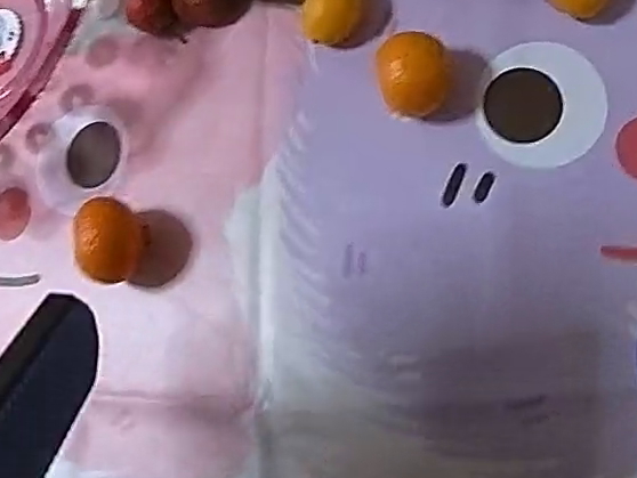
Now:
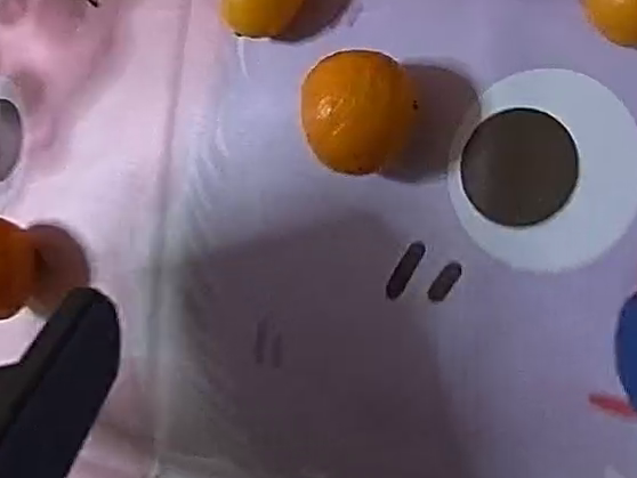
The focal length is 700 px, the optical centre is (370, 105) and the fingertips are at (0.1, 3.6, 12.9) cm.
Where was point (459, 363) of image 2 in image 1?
[504, 245]
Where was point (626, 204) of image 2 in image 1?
[598, 118]
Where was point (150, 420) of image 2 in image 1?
[254, 349]
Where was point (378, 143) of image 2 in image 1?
[431, 93]
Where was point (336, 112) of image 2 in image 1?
[403, 71]
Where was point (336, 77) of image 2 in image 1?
[400, 48]
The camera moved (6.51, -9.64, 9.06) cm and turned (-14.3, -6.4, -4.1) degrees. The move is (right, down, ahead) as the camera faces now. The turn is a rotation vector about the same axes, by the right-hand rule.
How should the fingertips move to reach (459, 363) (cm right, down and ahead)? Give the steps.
In image 1: (504, 245)
Lens distortion: noticeable, but triangulation still works here
With the camera's turn undone = (504, 245) rotated by (14.3, 6.4, 4.1) degrees = (580, 82)
Disparity in y = 82 - 363 = -281 px
Pixels from centre = 82 - 105 = -23 px
Depth = (focal length · move down - pixels from centre · move ahead) / disparity = (700 · (-9.64) - (-23) · 9.06) / (-281) = (-6748 - (-208.38)) / (-281) = -6539.62 / (-281) = 23.3 cm
Right of the camera ≈ 3.1 cm
Down from the camera ≈ 9.1 cm
Offset = (right, down, depth) - fingertips = (3.1, 9.1, 23.3) - (0.1, 3.6, 12.9) = (3.0, 5.5, 10.4) cm
If I closed now, would that point be between the fingertips? no
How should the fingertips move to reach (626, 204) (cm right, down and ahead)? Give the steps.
In image 1: (598, 118)
Lens distortion: noticeable, but triangulation still works here
With the camera's turn undone = (598, 118) rotated by (14.3, 6.4, 4.1) degrees = (700, -42)
Disparity in y = -42 - 204 = -246 px
Pixels from centre = -42 - 105 = -147 px
Depth = (focal length · move down - pixels from centre · move ahead) / disparity = (700 · (-9.64) - (-147) · 9.06) / (-246) = (-6748 - (-1331.82)) / (-246) = -5416.18 / (-246) = 22.0 cm
Right of the camera ≈ 8.5 cm
Down from the camera ≈ 3.3 cm
Offset = (right, down, depth) - fingertips = (8.5, 3.3, 22.0) - (0.1, 3.6, 12.9) = (8.4, -0.3, 9.1) cm
If I closed now, would that point be between the fingertips? no
